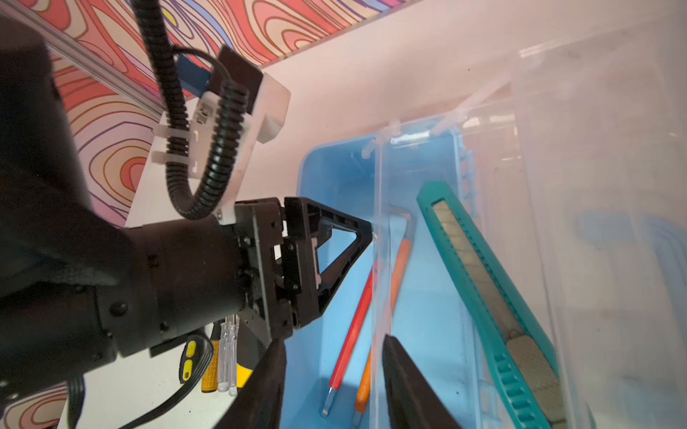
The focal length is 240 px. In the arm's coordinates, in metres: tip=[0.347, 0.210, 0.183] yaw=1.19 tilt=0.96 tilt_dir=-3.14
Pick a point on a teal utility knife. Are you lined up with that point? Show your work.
Teal utility knife: at (483, 267)
Going straight down, the gripper lands at: (408, 332)
Gap right in the picture ≈ 0.066 m
Gap up in the picture ≈ 0.038 m
Picture right, in the arm's axes = (cos(yaw), sin(yaw)) = (cos(1.19), sin(1.19)) = (0.372, 0.928)
Picture up, in the arm's axes = (-sin(yaw), cos(yaw)) = (-0.928, 0.372)
Move = gap right * picture right + gap up * picture up = 0.066 * (0.372, 0.928) + 0.038 * (-0.928, 0.372) = (-0.011, 0.075) m
Target = tip + move = (0.347, 0.210) + (-0.011, 0.075) = (0.336, 0.285) m
Distance to move = sqrt((-0.011)^2 + 0.075^2) = 0.076 m
Lined up (within 0.02 m)? 0.076 >= 0.02, so no
